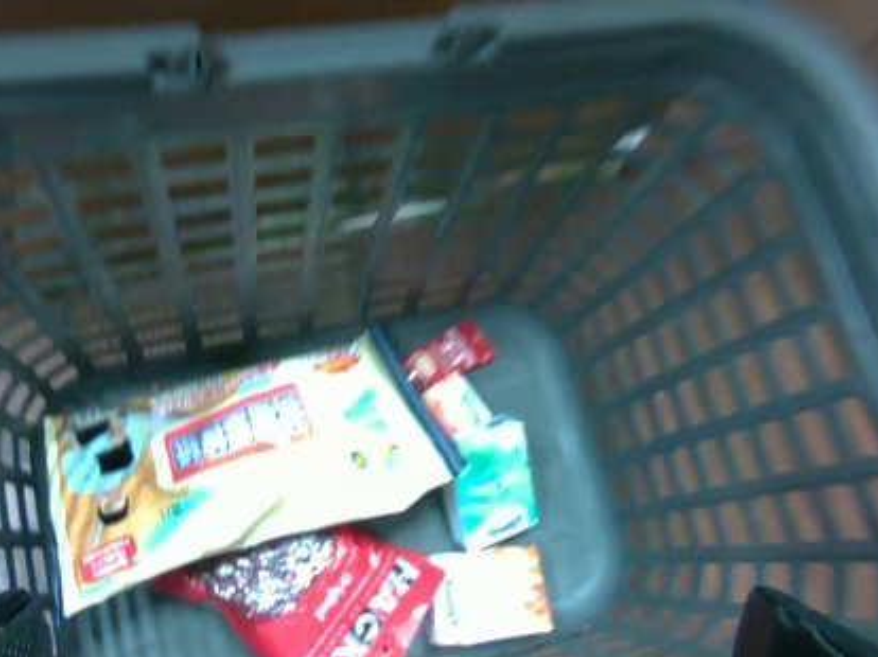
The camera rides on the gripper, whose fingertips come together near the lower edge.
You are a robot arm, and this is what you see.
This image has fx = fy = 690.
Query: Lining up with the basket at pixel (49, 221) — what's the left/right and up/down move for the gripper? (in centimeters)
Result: Correction is 14.1 cm to the left and 0.8 cm up.
